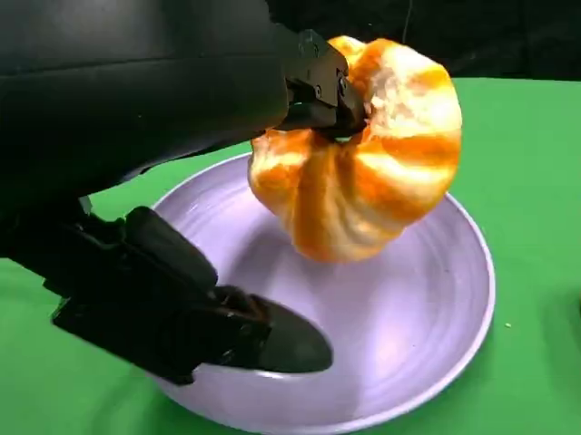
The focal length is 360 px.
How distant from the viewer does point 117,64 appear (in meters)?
0.057

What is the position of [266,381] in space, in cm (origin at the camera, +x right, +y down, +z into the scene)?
(-1.3, 7.3, 15.9)

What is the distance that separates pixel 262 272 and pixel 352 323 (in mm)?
60

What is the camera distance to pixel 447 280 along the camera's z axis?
0.193 m

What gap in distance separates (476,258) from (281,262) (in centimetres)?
10.7

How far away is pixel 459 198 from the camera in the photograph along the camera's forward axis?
252mm

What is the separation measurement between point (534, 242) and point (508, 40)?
2.107 ft

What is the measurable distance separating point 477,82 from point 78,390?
1.487 feet

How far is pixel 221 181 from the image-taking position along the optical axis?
0.820 feet

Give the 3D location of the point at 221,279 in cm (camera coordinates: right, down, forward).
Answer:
(-4.3, 3.5, 20.5)

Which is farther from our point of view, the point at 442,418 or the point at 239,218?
the point at 239,218

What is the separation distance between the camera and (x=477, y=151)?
295 mm

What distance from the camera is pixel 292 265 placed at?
21.1 cm

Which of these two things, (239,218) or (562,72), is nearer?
(239,218)

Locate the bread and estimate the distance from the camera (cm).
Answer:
(359, 149), 14.6 cm

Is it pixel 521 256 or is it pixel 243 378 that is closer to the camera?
pixel 243 378

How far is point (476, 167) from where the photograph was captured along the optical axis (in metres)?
0.280

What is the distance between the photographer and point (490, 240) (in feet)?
0.728
